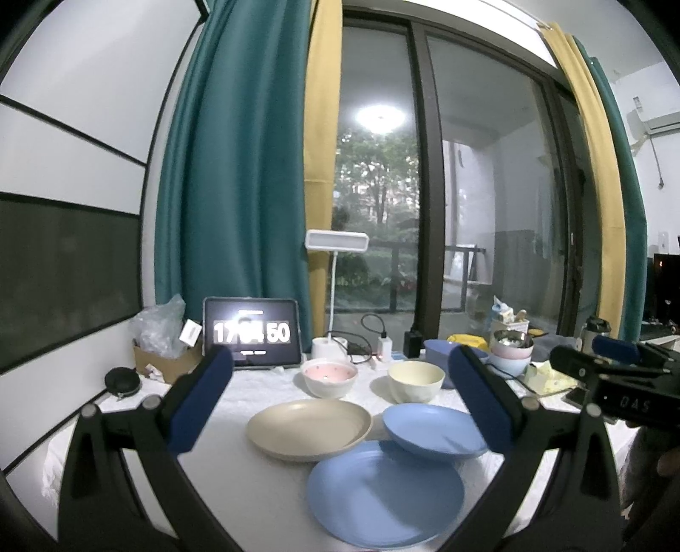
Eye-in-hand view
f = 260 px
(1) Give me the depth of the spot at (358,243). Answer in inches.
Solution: around 25.0 in
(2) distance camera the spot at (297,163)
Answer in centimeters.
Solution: around 59.3 cm
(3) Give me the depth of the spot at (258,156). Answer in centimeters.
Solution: around 61.5 cm
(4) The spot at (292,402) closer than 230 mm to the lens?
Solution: no
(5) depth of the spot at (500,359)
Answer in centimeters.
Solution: around 51.6 cm
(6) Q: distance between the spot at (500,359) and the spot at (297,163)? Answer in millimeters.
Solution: around 689 mm
